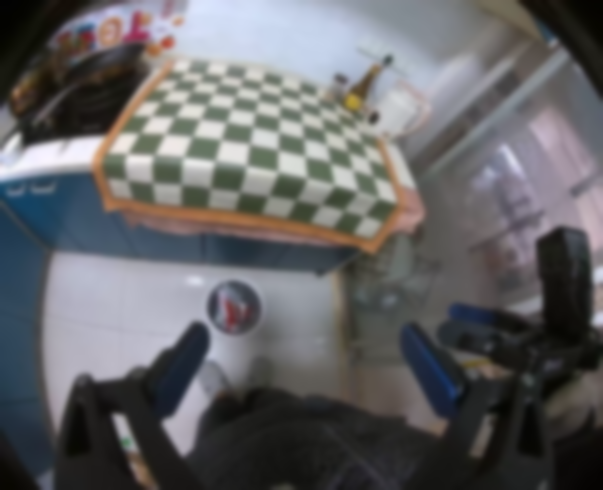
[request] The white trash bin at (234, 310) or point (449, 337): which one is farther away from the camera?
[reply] the white trash bin at (234, 310)
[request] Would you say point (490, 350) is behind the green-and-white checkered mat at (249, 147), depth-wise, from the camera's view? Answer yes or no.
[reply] no
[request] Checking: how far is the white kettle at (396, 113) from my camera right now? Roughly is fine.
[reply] 0.65 metres
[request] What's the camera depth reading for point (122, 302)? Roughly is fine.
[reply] 0.86 metres
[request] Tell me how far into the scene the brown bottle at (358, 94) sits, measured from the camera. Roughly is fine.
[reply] 0.71 metres
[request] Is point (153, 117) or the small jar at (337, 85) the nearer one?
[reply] point (153, 117)
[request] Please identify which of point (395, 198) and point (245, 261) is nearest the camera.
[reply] point (395, 198)
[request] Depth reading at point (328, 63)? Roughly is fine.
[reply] 0.67 metres
